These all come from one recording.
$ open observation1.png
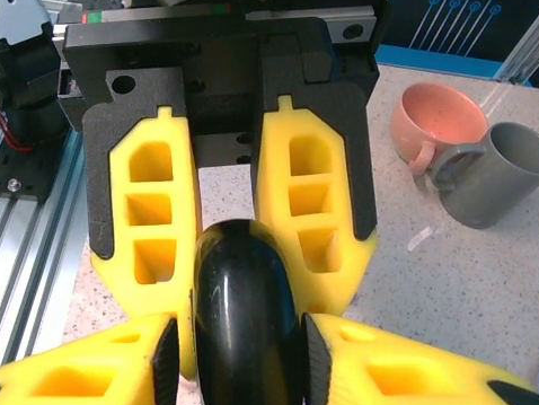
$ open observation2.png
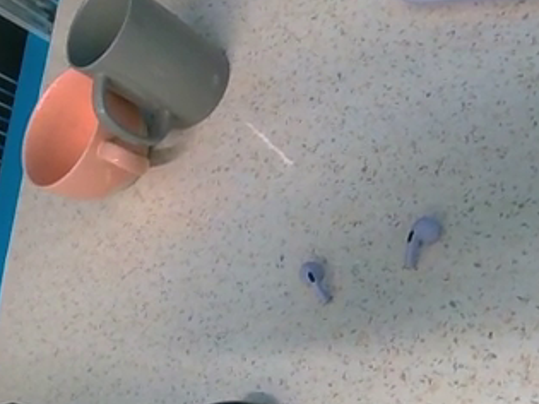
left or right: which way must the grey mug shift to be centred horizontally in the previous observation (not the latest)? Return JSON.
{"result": "left"}

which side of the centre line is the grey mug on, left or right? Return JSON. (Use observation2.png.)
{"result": "left"}

